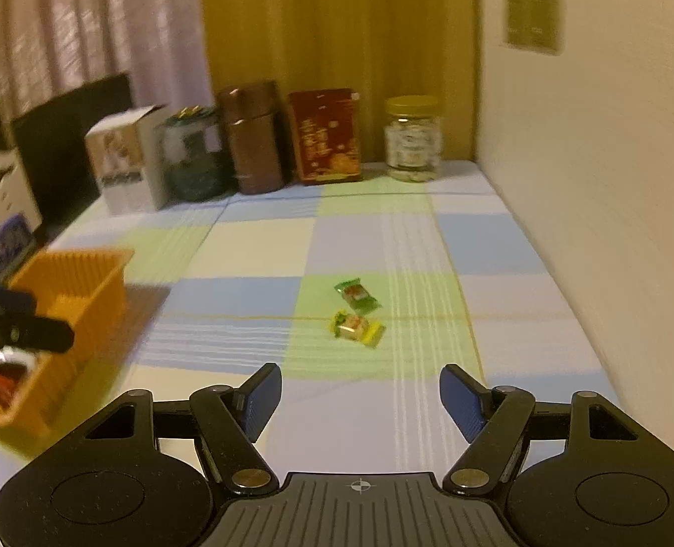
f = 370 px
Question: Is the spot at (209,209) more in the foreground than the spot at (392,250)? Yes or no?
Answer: no

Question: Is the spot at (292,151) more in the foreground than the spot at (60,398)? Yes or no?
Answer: no

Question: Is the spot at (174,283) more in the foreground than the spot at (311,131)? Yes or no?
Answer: yes

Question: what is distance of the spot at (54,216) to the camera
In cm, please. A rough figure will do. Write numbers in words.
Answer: ninety centimetres

